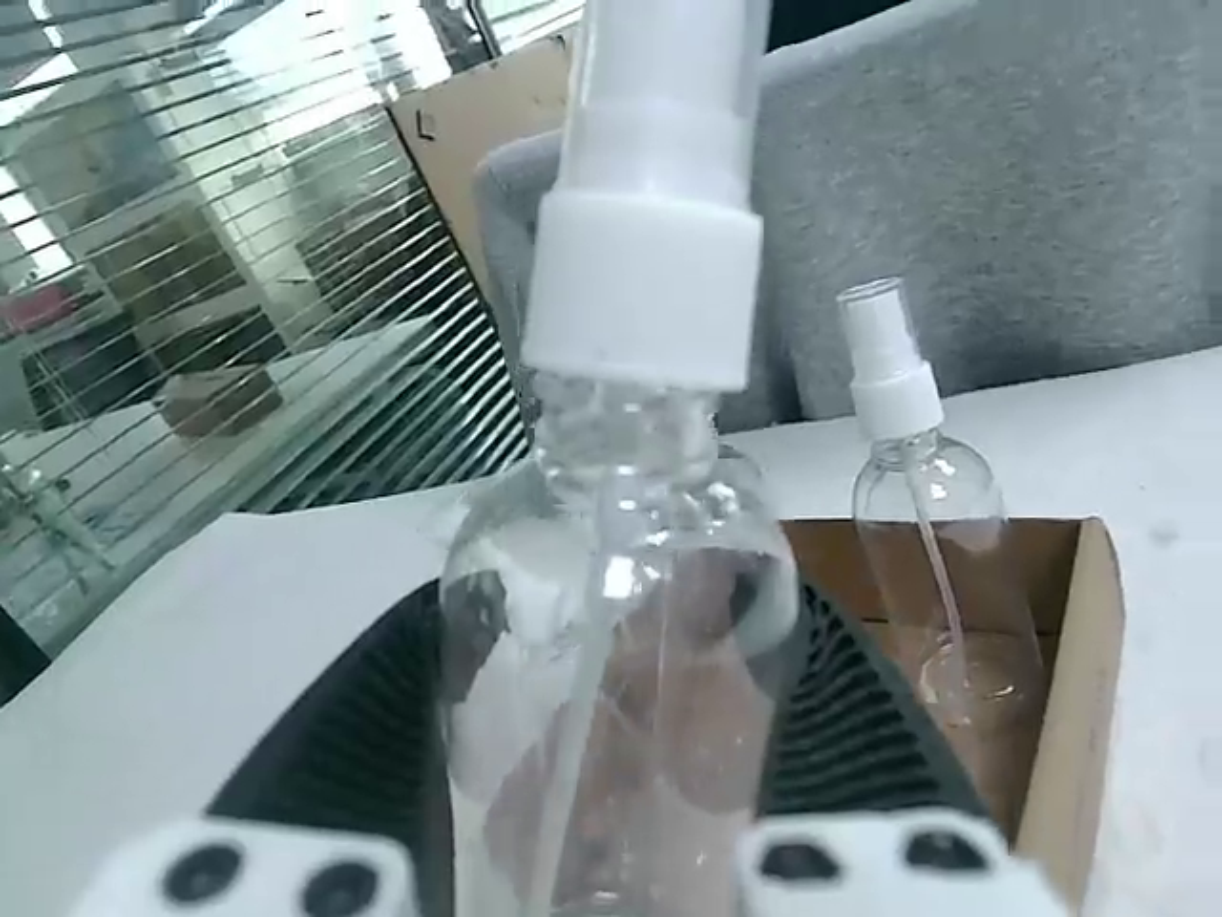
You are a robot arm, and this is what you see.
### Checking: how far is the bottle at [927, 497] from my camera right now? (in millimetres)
approx. 242 millimetres

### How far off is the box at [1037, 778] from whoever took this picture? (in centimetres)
approx. 20.5 centimetres

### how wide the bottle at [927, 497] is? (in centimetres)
approx. 4.1 centimetres

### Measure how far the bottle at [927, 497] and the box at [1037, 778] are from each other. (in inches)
approx. 3.0 inches

